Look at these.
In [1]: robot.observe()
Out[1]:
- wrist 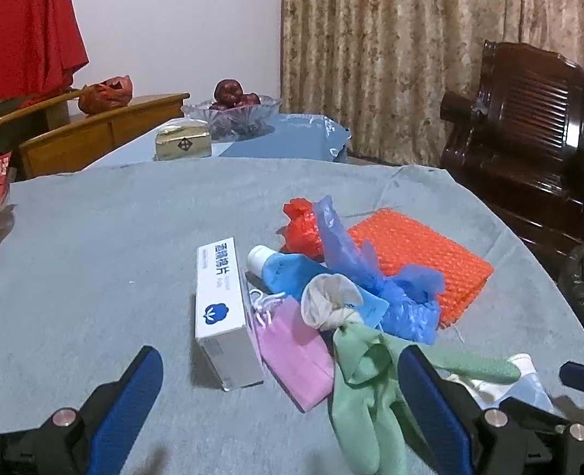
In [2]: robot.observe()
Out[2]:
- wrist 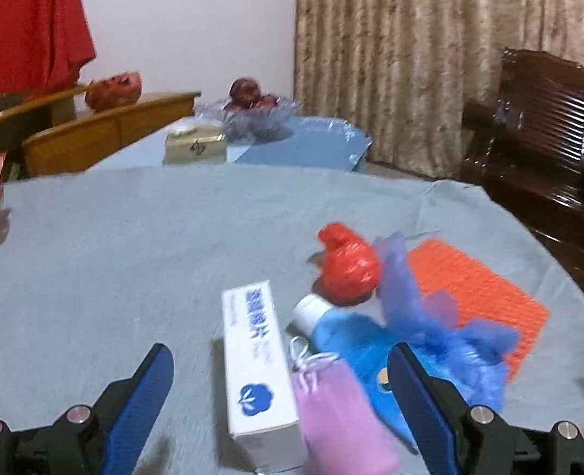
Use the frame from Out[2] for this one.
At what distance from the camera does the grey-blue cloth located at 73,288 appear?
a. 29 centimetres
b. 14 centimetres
a.

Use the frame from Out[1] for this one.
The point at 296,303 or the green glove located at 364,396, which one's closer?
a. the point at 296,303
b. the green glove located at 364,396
b.

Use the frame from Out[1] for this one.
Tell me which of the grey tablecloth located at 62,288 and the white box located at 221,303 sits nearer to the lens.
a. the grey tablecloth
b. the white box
b.

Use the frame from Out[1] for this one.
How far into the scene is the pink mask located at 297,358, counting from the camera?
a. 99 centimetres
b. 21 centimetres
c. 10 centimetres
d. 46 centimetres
b.

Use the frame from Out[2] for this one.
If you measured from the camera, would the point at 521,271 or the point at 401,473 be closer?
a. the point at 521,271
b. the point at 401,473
b.

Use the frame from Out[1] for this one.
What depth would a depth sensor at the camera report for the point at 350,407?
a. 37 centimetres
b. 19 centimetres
b.

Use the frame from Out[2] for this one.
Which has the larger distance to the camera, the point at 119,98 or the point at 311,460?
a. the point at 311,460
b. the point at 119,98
b.

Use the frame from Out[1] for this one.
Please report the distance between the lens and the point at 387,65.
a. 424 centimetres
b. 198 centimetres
b.

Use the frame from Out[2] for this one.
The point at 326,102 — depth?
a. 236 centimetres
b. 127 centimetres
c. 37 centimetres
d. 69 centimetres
a.

